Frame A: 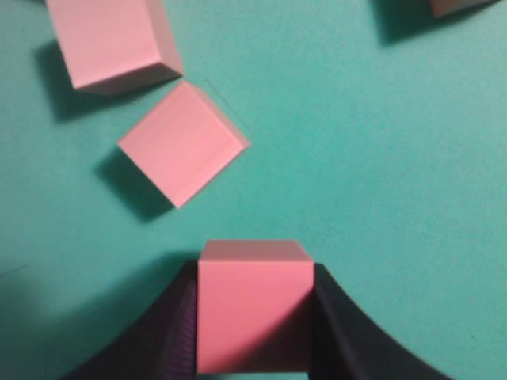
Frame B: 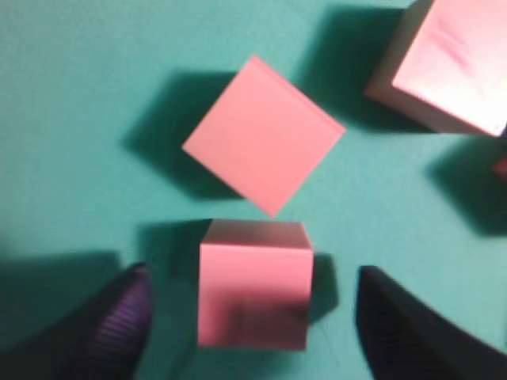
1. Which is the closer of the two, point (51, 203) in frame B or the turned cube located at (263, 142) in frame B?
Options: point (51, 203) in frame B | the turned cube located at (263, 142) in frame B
the turned cube located at (263, 142) in frame B
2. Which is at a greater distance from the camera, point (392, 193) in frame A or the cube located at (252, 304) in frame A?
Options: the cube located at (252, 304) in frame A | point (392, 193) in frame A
point (392, 193) in frame A
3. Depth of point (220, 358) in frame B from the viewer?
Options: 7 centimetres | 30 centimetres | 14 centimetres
14 centimetres
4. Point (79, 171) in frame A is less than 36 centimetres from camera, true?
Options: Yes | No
Yes
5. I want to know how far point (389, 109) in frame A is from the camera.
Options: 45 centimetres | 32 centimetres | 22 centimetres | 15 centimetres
15 centimetres
